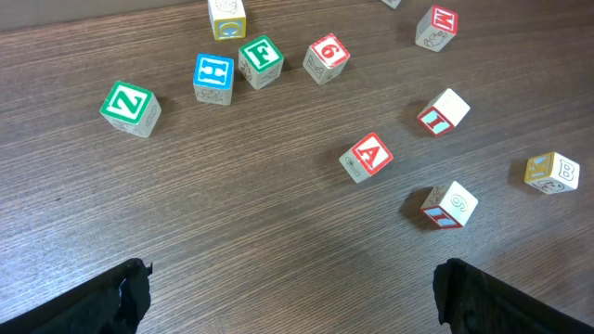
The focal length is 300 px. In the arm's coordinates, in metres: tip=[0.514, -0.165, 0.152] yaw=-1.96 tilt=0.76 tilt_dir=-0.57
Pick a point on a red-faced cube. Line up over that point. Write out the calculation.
Red-faced cube: at (327, 56)
Spot straight below the gripper: (262, 264)
Gap right in the picture ≈ 0.048 m
Gap up in the picture ≈ 0.180 m
Picture right, in the arm's axes = (cos(yaw), sin(yaw)) = (cos(-1.96), sin(-1.96)) = (-0.379, -0.925)
Picture up, in the arm's axes = (-sin(yaw), cos(yaw)) = (0.925, -0.379)
Move = gap right * picture right + gap up * picture up = 0.048 * (-0.379, -0.925) + 0.180 * (0.925, -0.379) = (0.148, -0.113) m
New position = tip + move = (0.514, -0.165) + (0.148, -0.113) = (0.662, -0.278) m
Distance to move = sqrt(0.148^2 + (-0.113)^2) = 0.186 m
Lined up to begin with (within 0.02 m)? 0.186 >= 0.02, so no
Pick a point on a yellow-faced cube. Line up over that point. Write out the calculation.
Yellow-faced cube: at (551, 175)
Spot straight below the gripper: (262, 264)
Gap right in the picture ≈ 0.273 m
Gap up in the picture ≈ 0.083 m
Picture right, in the arm's axes = (cos(yaw), sin(yaw)) = (cos(-1.96), sin(-1.96)) = (-0.379, -0.925)
Picture up, in the arm's axes = (-sin(yaw), cos(yaw)) = (0.925, -0.379)
Move = gap right * picture right + gap up * picture up = 0.273 * (-0.379, -0.925) + 0.083 * (0.925, -0.379) = (-0.027, -0.284) m
New position = tip + move = (0.514, -0.165) + (-0.027, -0.284) = (0.487, -0.449) m
Distance to move = sqrt((-0.027)^2 + (-0.284)^2) = 0.285 m
Lined up to begin with (within 0.02 m)? 0.285 >= 0.02, so no
